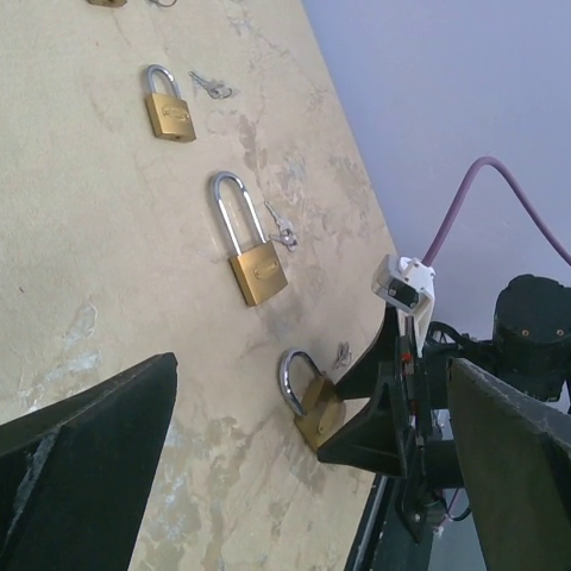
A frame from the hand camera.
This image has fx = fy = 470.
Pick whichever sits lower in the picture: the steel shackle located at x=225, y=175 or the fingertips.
the fingertips
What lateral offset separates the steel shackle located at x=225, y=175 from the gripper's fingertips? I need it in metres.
0.084 metres left
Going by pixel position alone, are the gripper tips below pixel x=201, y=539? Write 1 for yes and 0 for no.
0
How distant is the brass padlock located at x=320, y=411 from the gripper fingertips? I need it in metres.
0.306 metres
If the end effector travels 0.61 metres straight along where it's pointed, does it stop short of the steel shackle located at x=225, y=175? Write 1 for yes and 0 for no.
0
